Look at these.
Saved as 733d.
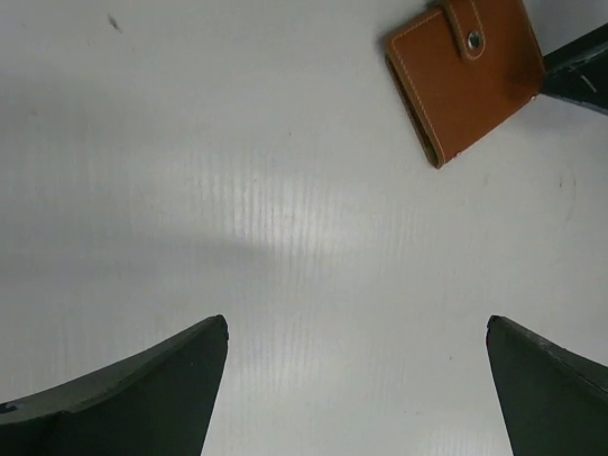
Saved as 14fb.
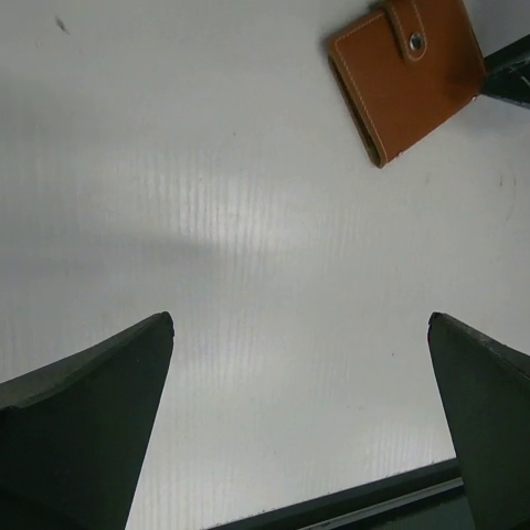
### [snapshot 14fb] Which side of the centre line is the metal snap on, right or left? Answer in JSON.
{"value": "right"}

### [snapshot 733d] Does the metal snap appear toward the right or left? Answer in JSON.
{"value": "right"}

